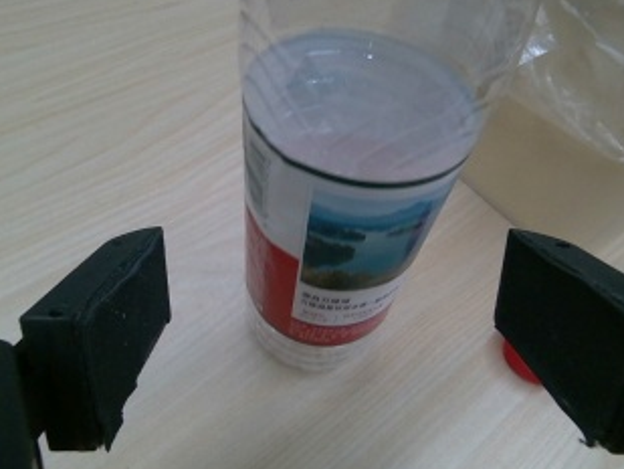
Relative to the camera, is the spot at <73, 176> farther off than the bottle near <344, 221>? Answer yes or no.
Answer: Yes
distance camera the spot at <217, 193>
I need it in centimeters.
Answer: Around 25.4 centimeters
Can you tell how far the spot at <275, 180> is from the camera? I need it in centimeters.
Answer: Around 11.3 centimeters
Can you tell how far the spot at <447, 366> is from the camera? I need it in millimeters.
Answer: Around 208 millimeters
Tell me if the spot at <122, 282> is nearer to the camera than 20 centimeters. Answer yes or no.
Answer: Yes
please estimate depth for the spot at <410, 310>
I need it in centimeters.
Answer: Around 22.3 centimeters
